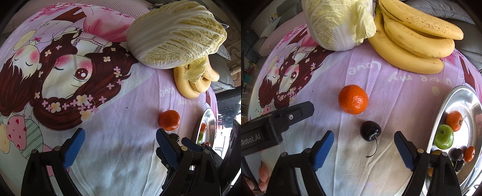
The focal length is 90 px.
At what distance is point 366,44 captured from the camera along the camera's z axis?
155 millimetres

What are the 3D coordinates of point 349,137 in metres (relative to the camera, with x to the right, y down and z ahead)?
(-0.019, 0.044, 0.127)

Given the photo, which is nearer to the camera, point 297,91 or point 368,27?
point 368,27

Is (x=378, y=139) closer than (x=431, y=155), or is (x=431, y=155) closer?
(x=431, y=155)

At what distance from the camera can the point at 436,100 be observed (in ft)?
0.40

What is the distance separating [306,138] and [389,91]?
15.7 cm

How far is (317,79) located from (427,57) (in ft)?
0.63

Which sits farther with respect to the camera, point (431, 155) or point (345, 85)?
point (345, 85)

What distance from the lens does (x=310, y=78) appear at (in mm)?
152

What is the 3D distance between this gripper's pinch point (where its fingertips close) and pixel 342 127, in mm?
32

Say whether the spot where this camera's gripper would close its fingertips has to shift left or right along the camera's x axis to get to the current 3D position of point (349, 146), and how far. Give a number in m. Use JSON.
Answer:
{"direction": "left", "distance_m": 0.021}

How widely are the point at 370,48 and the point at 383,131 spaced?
0.15m

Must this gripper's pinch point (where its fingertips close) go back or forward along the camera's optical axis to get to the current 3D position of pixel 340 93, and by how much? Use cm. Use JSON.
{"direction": "back", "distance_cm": 1.8}

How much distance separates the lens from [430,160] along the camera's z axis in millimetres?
56

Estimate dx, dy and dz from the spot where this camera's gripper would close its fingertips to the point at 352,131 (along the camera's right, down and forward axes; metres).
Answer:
(-0.017, -0.001, 0.000)

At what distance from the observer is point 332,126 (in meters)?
0.13

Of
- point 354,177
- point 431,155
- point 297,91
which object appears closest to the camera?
point 431,155

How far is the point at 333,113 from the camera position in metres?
0.14

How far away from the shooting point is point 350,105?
0.353 feet

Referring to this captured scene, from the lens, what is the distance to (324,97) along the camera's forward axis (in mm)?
141

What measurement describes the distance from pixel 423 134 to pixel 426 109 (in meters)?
0.04

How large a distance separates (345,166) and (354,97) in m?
0.10

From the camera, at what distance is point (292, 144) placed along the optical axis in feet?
0.43

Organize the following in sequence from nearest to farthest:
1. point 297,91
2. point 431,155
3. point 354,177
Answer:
point 431,155
point 354,177
point 297,91

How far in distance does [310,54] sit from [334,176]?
0.26 m

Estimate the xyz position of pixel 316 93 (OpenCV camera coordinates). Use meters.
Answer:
(-0.080, -0.022, 0.144)

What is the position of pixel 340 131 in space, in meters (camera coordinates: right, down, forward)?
(-0.034, 0.037, 0.130)
